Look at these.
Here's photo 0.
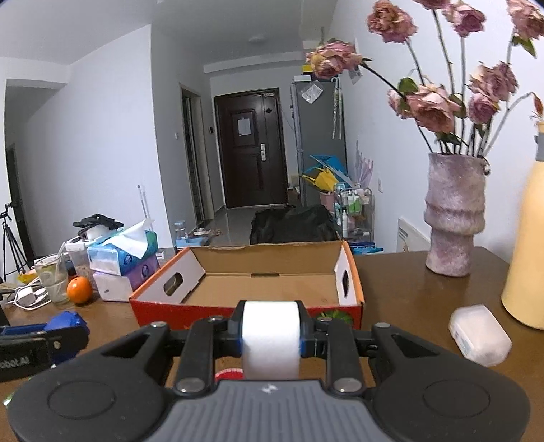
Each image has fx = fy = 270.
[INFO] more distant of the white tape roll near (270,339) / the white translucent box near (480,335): The white translucent box
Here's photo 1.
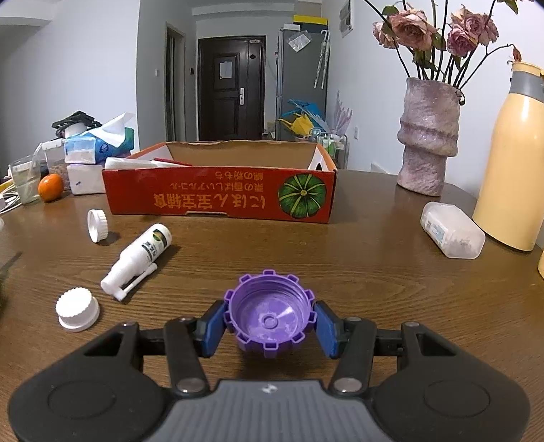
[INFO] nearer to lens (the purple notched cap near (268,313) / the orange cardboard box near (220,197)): The purple notched cap
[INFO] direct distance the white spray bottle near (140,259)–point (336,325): 0.20 metres
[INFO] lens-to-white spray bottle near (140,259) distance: 0.23 metres
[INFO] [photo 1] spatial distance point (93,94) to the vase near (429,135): 3.17 metres
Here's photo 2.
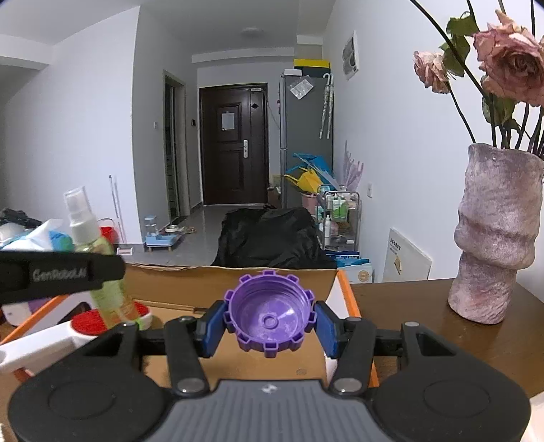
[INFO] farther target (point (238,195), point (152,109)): Point (238,195)
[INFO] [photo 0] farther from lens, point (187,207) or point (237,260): Point (187,207)
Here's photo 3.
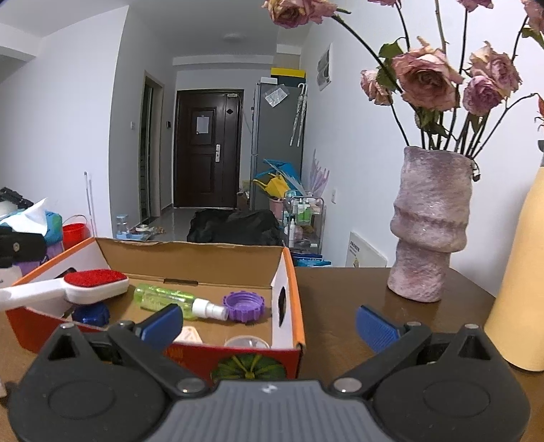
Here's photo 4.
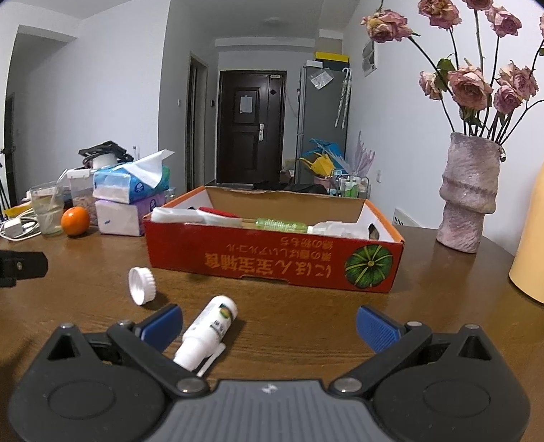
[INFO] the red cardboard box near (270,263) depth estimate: 0.32 metres
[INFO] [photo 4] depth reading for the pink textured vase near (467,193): 0.43 metres
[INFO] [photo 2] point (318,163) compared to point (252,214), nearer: Point (252,214)
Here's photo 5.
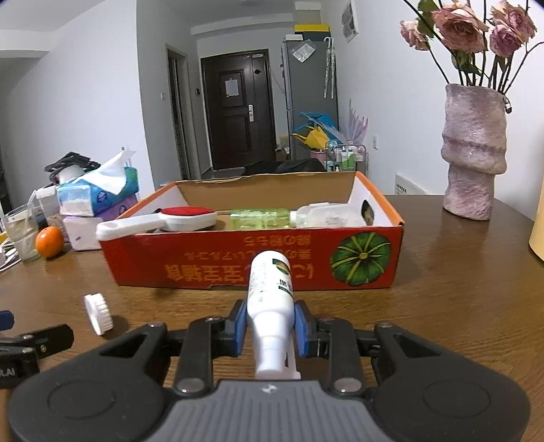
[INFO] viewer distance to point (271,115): 4.51 metres
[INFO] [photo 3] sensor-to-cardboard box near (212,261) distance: 0.41 metres
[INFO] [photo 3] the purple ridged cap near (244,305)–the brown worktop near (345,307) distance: 0.15 metres
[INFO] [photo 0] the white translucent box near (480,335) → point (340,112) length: 3.01 metres
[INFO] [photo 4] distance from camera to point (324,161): 2.65 metres
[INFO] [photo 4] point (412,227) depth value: 0.61 metres
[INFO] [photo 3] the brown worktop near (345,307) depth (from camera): 0.37 metres
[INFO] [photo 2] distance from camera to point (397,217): 1.26 metres
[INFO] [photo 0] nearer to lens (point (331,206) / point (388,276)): Point (388,276)
